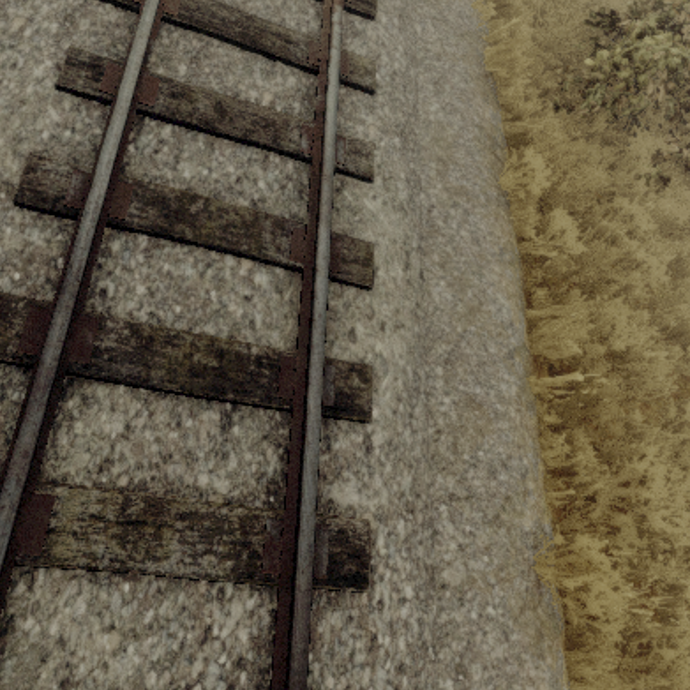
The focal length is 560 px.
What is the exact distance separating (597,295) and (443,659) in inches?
142

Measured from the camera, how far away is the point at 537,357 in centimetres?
571

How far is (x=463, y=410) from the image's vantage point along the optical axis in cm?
446

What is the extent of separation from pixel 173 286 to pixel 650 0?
273 inches

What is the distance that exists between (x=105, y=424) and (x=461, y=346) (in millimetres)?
2757

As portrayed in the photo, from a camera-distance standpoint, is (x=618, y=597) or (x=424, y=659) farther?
(x=618, y=597)

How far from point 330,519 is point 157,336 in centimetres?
152

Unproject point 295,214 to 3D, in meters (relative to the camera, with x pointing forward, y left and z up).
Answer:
(4.19, 0.38, 1.00)

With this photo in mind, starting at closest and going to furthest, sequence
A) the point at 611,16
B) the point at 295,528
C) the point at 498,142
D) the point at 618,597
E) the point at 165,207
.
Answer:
the point at 295,528, the point at 165,207, the point at 618,597, the point at 498,142, the point at 611,16

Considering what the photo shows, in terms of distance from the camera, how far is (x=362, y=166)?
4551 millimetres

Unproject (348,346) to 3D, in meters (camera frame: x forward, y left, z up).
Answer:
(4.03, -0.01, 0.00)

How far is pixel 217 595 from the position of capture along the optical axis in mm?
3196

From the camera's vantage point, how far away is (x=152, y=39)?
403 centimetres

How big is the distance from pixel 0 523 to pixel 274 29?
13.9ft

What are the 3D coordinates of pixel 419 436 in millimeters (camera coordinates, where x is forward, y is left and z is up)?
(4151, -505, -622)

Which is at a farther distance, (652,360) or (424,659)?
(652,360)

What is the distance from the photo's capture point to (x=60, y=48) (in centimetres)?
376

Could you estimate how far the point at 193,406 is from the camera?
3.43 metres

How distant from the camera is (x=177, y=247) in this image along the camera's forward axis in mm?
3691

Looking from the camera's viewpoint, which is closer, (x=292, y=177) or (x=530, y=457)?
(x=292, y=177)

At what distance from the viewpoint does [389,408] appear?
13.2 ft

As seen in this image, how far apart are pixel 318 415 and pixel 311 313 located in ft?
2.24

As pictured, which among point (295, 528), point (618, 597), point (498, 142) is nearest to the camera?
point (295, 528)
